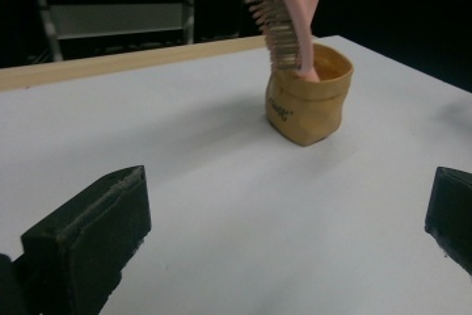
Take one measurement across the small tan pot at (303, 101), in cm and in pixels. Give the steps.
Physical size: about 7.8 cm
Opposite edges: (267, 84), (342, 102)
Size in pixels = sqrt((342 - 267)^2 + (102 - 84)^2) = 77 px
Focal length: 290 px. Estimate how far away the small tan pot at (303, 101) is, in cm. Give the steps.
Depth = focal length * physical size / size in pixels = 290 * 7.8 / 77 = 29.4 cm
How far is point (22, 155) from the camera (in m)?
0.221
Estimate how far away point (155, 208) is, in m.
0.207
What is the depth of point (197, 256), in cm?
18.5
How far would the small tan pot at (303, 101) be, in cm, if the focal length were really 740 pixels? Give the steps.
Depth = focal length * physical size / size in pixels = 740 * 7.8 / 77 = 75.0 cm
